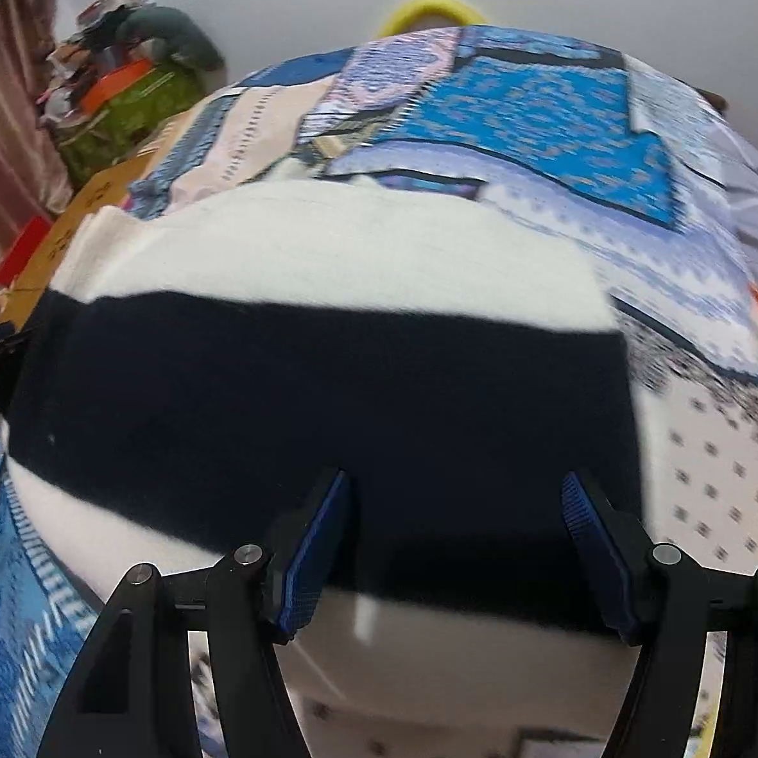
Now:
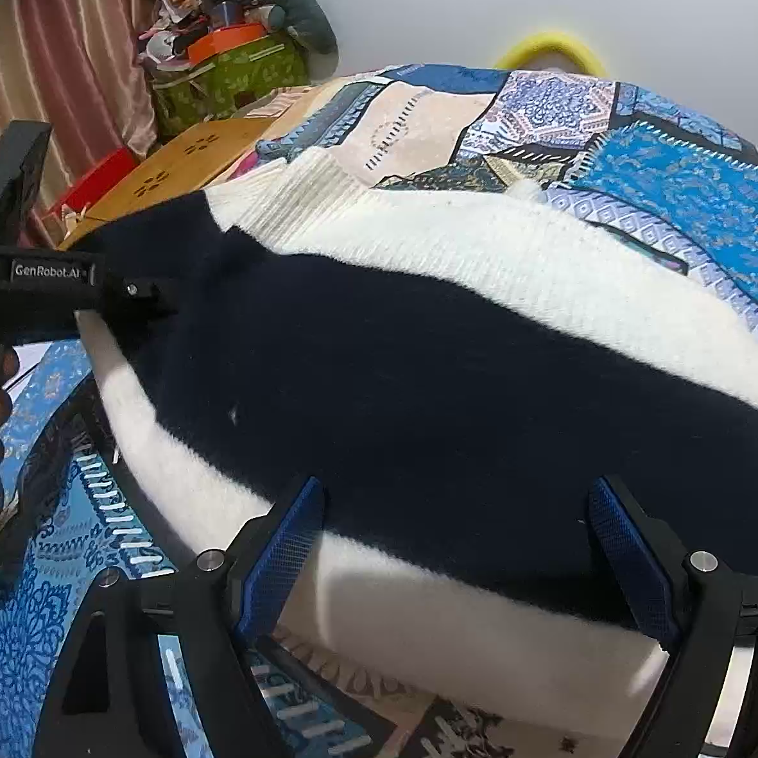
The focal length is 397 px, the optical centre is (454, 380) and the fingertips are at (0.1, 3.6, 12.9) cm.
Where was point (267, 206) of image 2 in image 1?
[74, 268]
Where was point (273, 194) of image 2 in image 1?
[77, 256]
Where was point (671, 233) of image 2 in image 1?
[473, 157]
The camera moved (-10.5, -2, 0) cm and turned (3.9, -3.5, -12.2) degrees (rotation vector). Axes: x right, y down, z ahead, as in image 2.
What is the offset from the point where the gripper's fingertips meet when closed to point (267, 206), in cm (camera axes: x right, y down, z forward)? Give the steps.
Match in image 1: (74, 268)
Lens distortion: too large to triangulate
Depth ≈ 17.4 cm
Right of the camera ≈ -9.6 cm
Down from the camera ≈ -8.9 cm
From the fingertips = (right, down, depth) − fingertips = (-9.6, -8.9, 17.4) − (0.1, 3.6, 12.9) = (-9.7, -12.5, 4.5) cm
Between the fingers? no
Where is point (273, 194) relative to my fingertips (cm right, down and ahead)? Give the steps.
Match in image 1: (77, 256)
Lens distortion: too large to triangulate
Depth ≈ 17.5 cm
Right of the camera ≈ -9.4 cm
Down from the camera ≈ -9.7 cm
From the fingertips = (right, down, depth) − fingertips = (-9.4, -9.7, 17.5) − (0.1, 3.6, 12.9) = (-9.5, -13.3, 4.6) cm
Between the fingers? no
